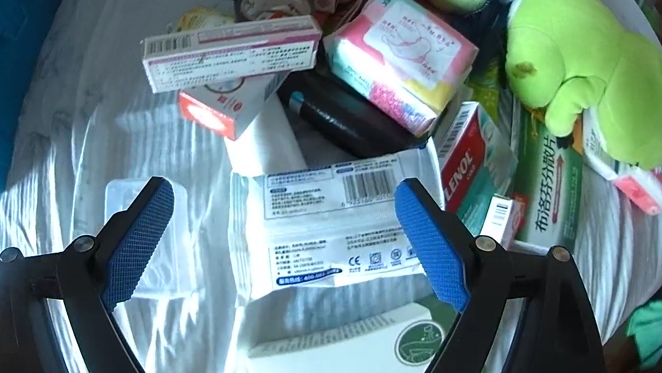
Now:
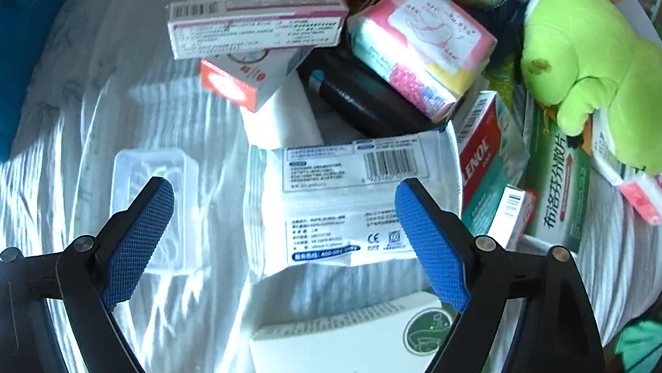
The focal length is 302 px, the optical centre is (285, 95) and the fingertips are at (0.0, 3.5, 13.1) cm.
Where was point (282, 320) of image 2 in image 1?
[276, 337]
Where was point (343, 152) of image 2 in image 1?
[322, 177]
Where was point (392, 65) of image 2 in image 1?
[370, 83]
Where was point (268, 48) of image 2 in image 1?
[244, 76]
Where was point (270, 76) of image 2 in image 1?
[247, 104]
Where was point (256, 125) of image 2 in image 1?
[237, 153]
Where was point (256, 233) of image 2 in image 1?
[242, 259]
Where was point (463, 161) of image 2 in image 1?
[445, 176]
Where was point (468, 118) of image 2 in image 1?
[451, 131]
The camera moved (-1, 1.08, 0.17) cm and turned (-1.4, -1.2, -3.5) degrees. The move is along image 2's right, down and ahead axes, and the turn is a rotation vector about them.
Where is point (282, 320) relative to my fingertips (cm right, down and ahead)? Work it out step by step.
Same point in image 1: (276, 337)
Lens distortion: too large to triangulate
Depth ≈ 16.0 cm
Right of the camera ≈ -0.2 cm
Down from the camera ≈ 15.0 cm
From the fingertips = (right, down, depth) − fingertips = (-0.2, 15.0, 16.0) − (0.0, 3.5, 13.1) = (-0.2, 11.5, 2.9) cm
Between the fingers? no
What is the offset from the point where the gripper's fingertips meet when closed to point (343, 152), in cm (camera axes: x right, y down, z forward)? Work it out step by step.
Same point in image 1: (322, 177)
Lens distortion: small
Corrected for the turn = (322, 177) rotated by (1.4, 1.2, 3.5) degrees = (323, 172)
Disparity in x = 323 − 343 = -20 px
Pixels from centre = 323 − 285 = 38 px
Depth = (focal length × move right − pixels from centre × move ahead) ÷ disparity = (302 × (-1) − 38 × 0.17) ÷ (-20) = (-302 − 6.46) ÷ (-20) = -308.46 ÷ (-20) = 15.4 cm
Right of the camera = (x − centre x) × depth ÷ focal length = (343 − 285) × 15.4 ÷ 302 = 3.0 cm
Down from the camera = (y − centre y) × depth ÷ focal length = (152 − 95) × 15.4 ÷ 302 = 2.9 cm
From the fingertips = (right, down, depth) − fingertips = (3.0, 2.9, 15.4) − (0.0, 3.5, 13.1) = (3.0, -0.6, 2.3) cm
Between the fingers? no
